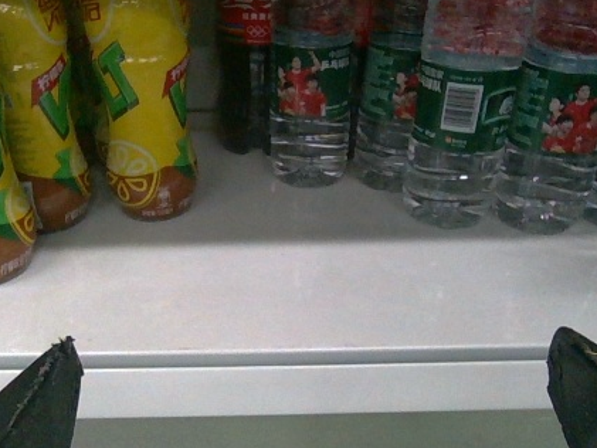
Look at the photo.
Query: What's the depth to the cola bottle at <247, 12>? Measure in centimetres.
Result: 46 cm
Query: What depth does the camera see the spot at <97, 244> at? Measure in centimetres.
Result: 39 cm
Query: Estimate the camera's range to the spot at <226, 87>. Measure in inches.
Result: 20 in
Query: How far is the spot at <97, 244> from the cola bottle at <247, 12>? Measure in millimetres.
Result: 221 mm
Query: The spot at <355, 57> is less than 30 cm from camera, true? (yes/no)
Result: No
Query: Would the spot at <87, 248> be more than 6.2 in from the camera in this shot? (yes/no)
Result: Yes
